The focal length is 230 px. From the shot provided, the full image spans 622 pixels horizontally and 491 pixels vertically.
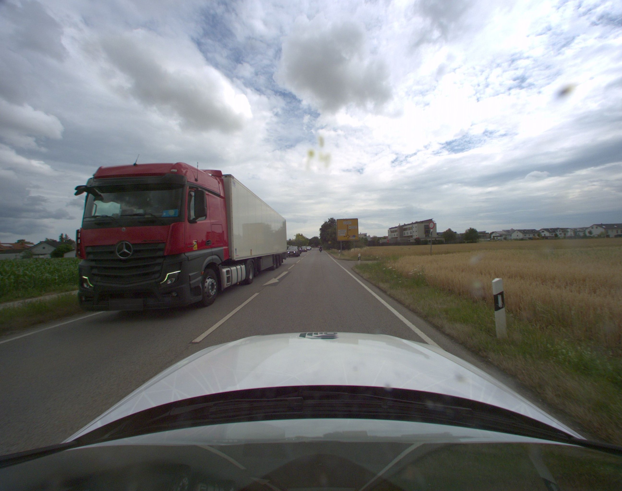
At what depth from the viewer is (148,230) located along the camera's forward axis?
219 inches

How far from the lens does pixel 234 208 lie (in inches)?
329

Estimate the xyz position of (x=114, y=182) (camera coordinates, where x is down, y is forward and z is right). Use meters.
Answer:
(-1.55, 5.94, -5.13)

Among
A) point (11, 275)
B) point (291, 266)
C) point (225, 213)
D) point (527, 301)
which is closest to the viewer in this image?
point (527, 301)

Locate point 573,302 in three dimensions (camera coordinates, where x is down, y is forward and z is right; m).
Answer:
(0.98, 3.95, 4.38)

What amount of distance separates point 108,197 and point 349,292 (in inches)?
277

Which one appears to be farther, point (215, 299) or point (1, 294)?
point (1, 294)

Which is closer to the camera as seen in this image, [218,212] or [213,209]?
[213,209]

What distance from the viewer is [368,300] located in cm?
631

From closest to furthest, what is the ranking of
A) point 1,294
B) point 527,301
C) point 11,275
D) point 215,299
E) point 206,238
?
point 527,301
point 206,238
point 215,299
point 1,294
point 11,275

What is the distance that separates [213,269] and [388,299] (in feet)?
16.2

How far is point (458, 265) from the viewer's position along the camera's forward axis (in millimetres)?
8771

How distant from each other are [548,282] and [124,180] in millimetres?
10479

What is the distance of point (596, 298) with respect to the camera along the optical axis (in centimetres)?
365

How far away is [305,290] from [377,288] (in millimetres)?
2472

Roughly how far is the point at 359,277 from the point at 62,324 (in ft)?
31.5

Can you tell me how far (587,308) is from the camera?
3643mm

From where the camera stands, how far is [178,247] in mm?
5461

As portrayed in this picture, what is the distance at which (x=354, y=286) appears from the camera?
27.9ft

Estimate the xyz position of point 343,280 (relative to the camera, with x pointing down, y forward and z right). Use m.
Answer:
(1.56, 10.08, 1.23)

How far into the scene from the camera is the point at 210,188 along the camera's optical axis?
21.8 feet

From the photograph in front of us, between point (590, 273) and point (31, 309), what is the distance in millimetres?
12787
